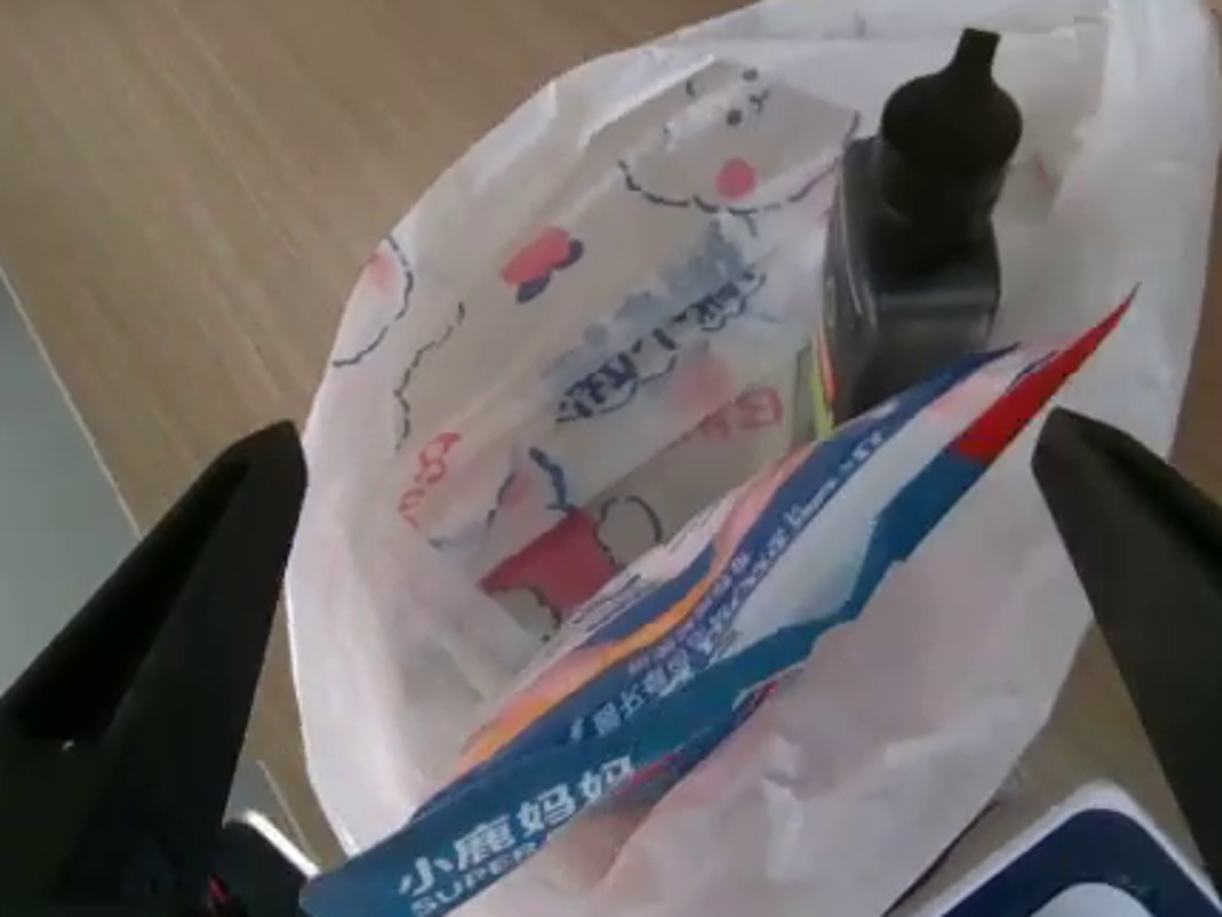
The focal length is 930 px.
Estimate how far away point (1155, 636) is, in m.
0.10
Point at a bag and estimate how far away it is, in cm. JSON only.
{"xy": [482, 357], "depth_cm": 31.6}
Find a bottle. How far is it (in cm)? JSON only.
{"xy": [921, 217], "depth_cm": 22.0}
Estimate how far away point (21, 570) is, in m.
1.12
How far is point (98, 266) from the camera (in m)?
0.39
